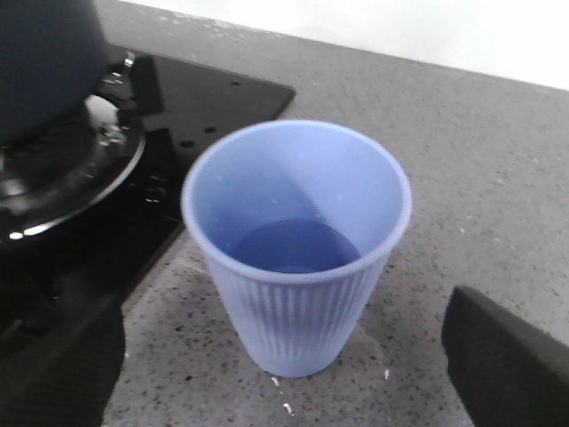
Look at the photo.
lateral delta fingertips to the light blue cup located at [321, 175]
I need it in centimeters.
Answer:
1.6 centimeters to the right
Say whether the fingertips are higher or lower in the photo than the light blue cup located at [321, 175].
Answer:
lower
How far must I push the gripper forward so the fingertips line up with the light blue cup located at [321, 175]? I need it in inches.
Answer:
3.8 inches
